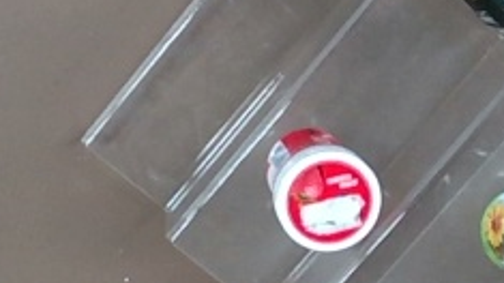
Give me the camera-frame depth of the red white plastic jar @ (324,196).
0.399 meters
